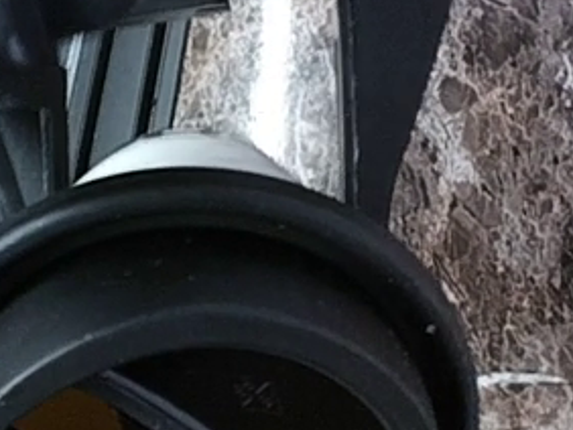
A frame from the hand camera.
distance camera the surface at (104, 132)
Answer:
Around 0.328 m.
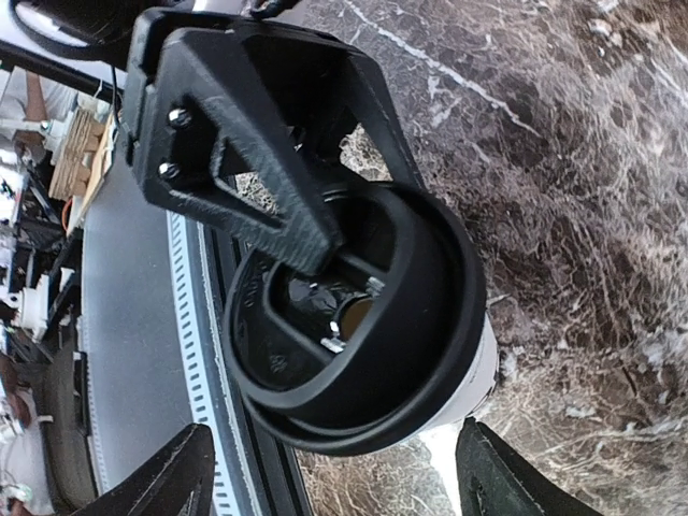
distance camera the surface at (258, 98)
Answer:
Around 0.098 m.
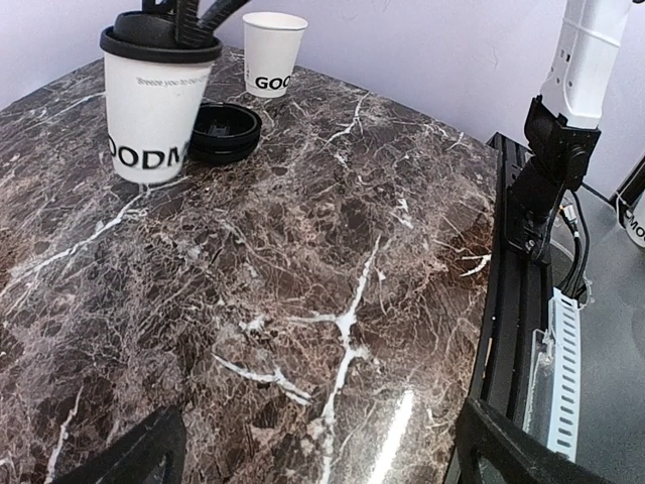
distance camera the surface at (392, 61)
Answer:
Around 0.554 m.
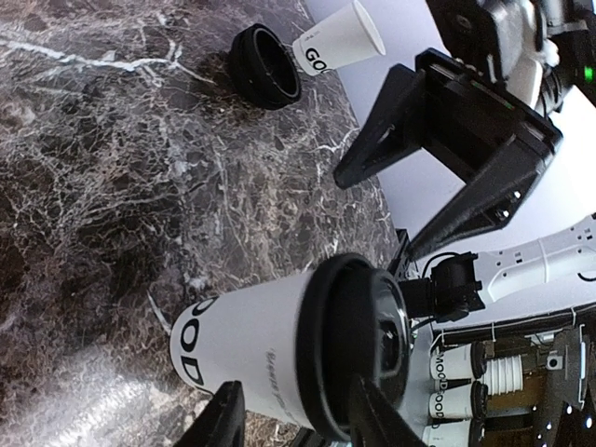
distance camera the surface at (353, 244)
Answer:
Around 0.419 m.
